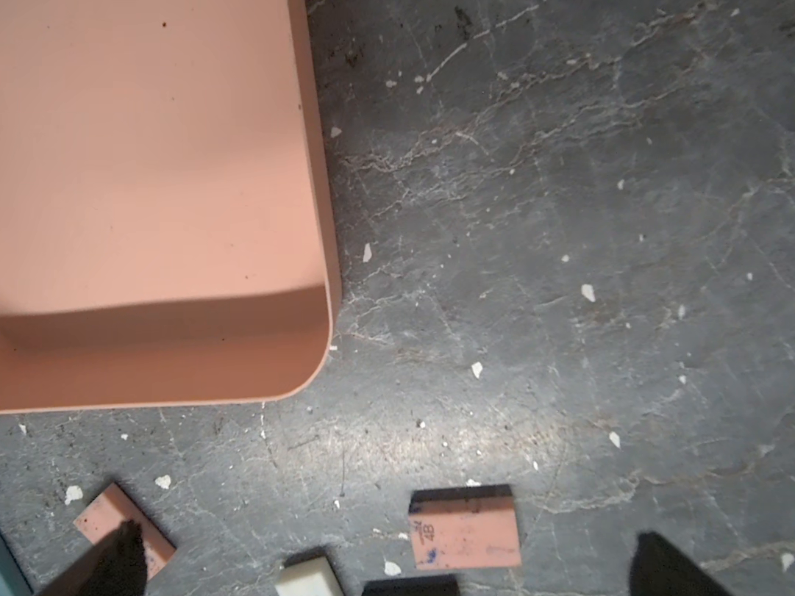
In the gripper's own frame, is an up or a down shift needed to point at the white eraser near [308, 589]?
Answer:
down
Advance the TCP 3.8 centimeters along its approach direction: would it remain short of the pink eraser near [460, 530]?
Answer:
yes
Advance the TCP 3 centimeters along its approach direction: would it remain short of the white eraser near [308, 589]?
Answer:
yes
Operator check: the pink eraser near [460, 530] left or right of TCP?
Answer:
right
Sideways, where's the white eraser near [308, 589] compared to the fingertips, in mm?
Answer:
left 40 millimeters
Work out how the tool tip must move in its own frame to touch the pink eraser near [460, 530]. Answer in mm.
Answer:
right 26 millimeters, down 93 millimeters, forward 77 millimeters
